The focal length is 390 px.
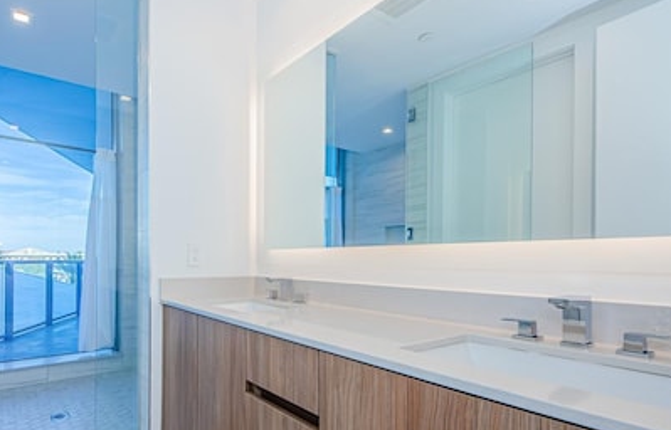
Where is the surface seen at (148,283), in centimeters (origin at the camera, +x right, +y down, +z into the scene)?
(-92, 33, 175)

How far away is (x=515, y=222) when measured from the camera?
1287 mm

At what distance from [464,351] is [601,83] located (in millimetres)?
769

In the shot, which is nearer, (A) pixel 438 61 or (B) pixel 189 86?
(A) pixel 438 61

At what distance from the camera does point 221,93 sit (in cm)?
214

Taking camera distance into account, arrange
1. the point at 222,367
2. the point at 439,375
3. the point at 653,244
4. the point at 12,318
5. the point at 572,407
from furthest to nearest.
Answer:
1. the point at 12,318
2. the point at 222,367
3. the point at 653,244
4. the point at 439,375
5. the point at 572,407

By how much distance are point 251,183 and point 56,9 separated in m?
1.63

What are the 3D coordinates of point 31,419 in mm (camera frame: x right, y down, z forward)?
(-2020, 1354, 2146)

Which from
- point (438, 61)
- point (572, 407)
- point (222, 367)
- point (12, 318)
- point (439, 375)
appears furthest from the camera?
point (12, 318)

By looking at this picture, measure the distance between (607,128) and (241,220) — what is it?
159 cm

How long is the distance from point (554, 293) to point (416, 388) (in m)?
0.61

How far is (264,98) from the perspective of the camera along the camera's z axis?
221 centimetres

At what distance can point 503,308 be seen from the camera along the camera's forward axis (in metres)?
1.22

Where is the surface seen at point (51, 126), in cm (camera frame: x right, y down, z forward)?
(-271, -84, 336)

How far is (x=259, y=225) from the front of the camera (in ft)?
7.13

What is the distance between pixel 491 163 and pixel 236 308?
117 centimetres

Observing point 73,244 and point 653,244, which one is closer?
point 653,244

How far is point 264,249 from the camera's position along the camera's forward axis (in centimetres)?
213

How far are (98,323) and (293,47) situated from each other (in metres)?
1.88

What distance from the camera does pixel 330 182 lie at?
194cm

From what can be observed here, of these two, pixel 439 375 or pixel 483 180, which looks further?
pixel 483 180

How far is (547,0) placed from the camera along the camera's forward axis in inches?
51.2

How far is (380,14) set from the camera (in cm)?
171
